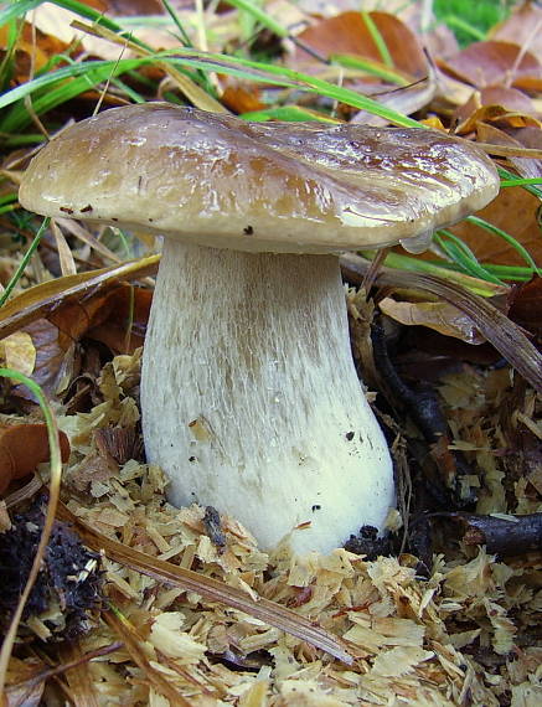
est. distance the white mushroom stem located at (261, 397) to the mushroom located at (262, 293) (millimeters) = 26
the white mushroom stem located at (261, 397) camera range (millimeters) = 259
point (329, 468)–point (244, 223) distance (millimeters) = 79
